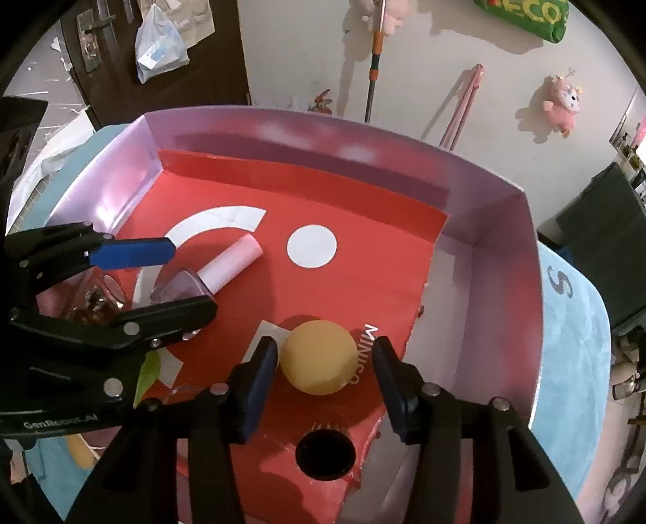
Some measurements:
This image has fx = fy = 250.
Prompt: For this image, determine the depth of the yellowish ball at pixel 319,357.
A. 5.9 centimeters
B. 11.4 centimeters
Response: B. 11.4 centimeters

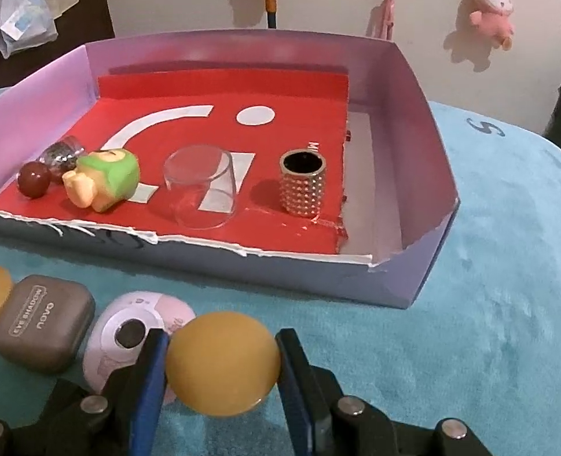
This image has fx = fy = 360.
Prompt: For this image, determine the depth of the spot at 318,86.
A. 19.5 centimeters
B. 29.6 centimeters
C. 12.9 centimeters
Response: B. 29.6 centimeters

